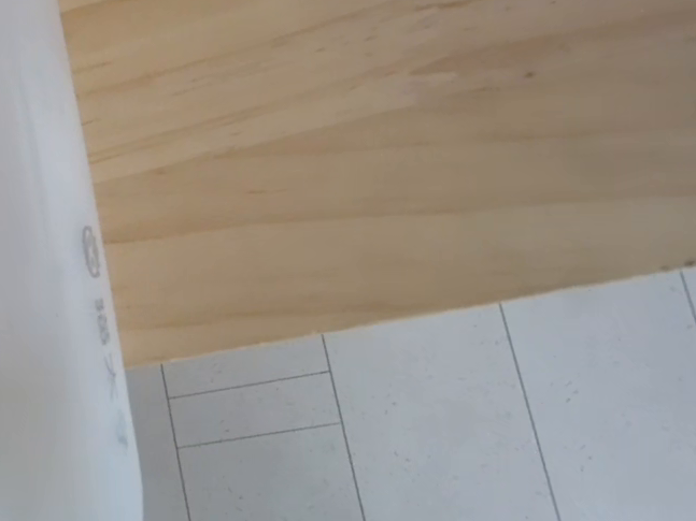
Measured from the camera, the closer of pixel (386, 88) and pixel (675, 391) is pixel (386, 88).
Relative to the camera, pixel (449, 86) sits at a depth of 14.0 cm.
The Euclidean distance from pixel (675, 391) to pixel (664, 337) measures 3.5 cm.
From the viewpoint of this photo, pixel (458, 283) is 14.2 cm away.
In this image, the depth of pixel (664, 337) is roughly 63.6 cm.
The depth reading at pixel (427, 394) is 61.9 cm.
